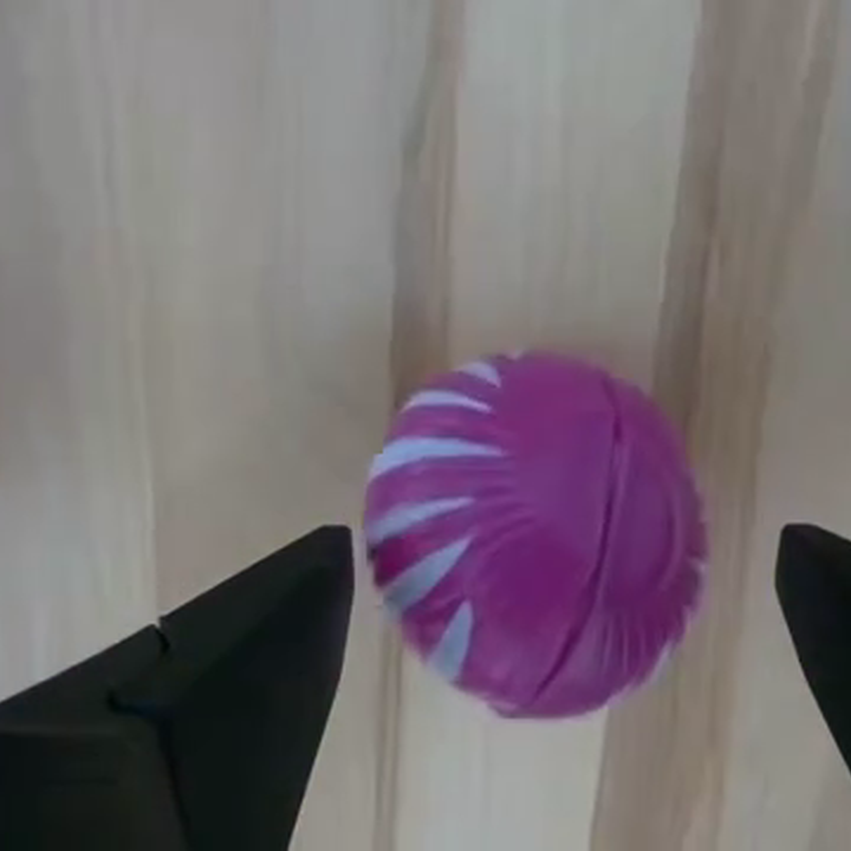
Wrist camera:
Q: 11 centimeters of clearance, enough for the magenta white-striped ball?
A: Yes
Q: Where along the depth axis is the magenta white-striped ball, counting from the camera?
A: 9.8 centimeters
